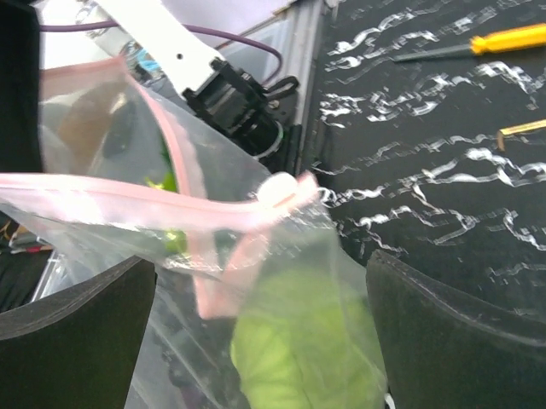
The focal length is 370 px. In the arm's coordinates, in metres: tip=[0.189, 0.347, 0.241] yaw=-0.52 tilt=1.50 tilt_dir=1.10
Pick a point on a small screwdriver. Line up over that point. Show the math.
Small screwdriver: at (526, 37)
Going straight down, the gripper lands at: (260, 255)
Gap right in the picture ≈ 0.187 m
Gap up in the picture ≈ 0.275 m
Picture right, in the arm's axes = (cos(yaw), sin(yaw)) = (cos(-0.52), sin(-0.52)) = (0.868, -0.497)
Picture up, in the arm's axes = (-sin(yaw), cos(yaw)) = (0.497, 0.868)
Move = gap right * picture right + gap up * picture up = 0.187 * (0.868, -0.497) + 0.275 * (0.497, 0.868) = (0.299, 0.146) m
New position = tip + move = (0.189, 0.347) + (0.299, 0.146) = (0.488, 0.493) m
Distance to move = sqrt(0.299^2 + 0.146^2) = 0.333 m
Lined up already (within 0.02 m)? 0.333 >= 0.02, so no
